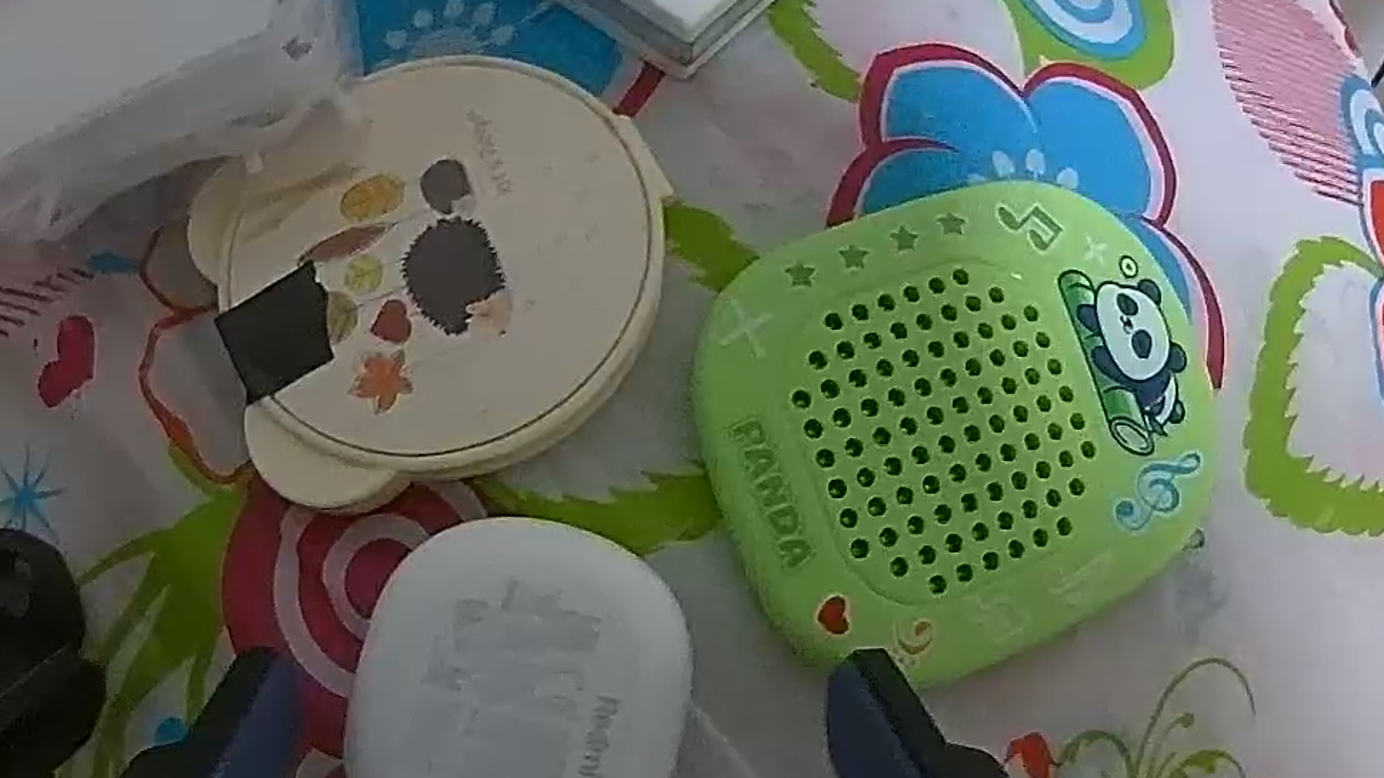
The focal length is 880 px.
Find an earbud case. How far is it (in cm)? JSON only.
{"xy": [522, 708], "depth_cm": 10.9}
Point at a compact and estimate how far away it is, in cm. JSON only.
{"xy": [429, 301], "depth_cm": 13.4}
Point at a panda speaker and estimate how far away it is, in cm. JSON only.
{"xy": [957, 430], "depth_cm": 12.4}
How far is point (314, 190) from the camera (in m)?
0.14
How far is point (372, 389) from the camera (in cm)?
13.1
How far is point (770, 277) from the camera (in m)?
0.13
